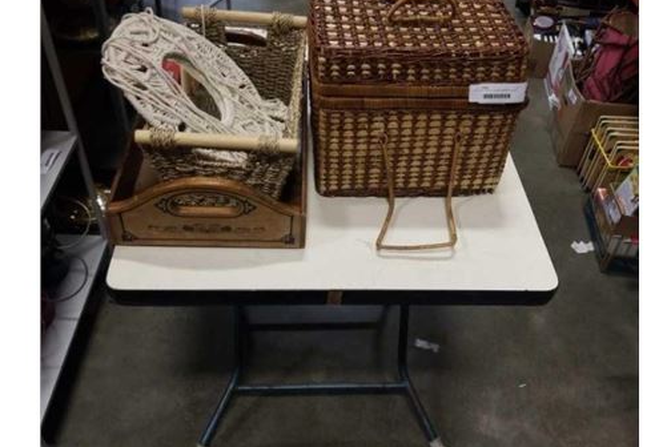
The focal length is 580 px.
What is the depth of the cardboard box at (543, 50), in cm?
306.2
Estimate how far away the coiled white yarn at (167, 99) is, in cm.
106.2
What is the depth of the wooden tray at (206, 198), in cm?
105.3
